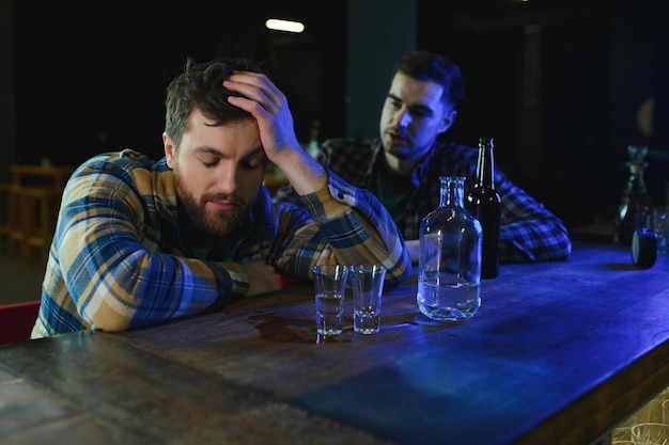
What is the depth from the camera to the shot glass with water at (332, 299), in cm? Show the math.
Edges: (330, 264), (330, 335)
Actual size parallel to the image plane ≈ 12.9 cm
Apparent size = 335 − 264 = 71 px
Focal length ≈ 670 px
Depth = focal length × actual size / apparent size = 670 × 12.9 / 71 = 121.7 cm
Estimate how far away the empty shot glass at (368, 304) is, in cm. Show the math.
Edges: (368, 265), (368, 334)
Actual size parallel to the image plane ≈ 12.8 cm
Apparent size = 334 − 265 = 69 px
Depth = focal length × actual size / apparent size = 670 × 12.8 / 69 = 124.3 cm
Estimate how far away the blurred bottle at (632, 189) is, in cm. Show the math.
Edges: (643, 146), (627, 245)
Actual size parallel to the image plane ≈ 36.0 cm
Apparent size = √((643 − 627)² + (245 − 146)²) = 100 px
Depth = focal length × actual size / apparent size = 670 × 36.0 / 100 = 241.2 cm
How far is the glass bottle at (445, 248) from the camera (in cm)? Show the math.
Edges: (452, 176), (447, 321)
Actual size parallel to the image plane ≈ 31.5 cm
Apparent size = √((452 − 447)² + (321 − 176)²) = 145 px
Depth = focal length × actual size / apparent size = 670 × 31.5 / 145 = 145.6 cm
